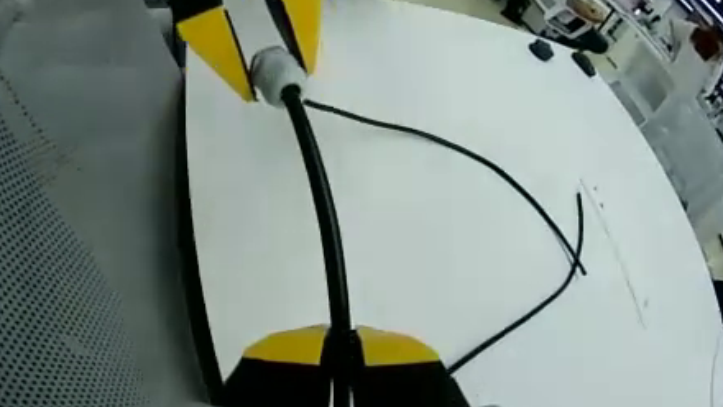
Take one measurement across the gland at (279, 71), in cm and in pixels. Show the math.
True size ≈ 2.0 cm
Opposite edges: (255, 89), (295, 60)
Apparent size = √((295 − 255)² + (89 − 60)²) = 49 px
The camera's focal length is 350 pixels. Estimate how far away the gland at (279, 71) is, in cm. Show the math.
Distance = focal length × true size / apparent size = 350 × 2.0 / 49 = 14.3 cm
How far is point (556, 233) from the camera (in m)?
0.39
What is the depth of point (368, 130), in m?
0.39
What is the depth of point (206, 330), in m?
0.24
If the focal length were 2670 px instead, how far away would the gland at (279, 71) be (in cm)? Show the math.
Distance = focal length × true size / apparent size = 2670 × 2.0 / 49 = 109.0 cm
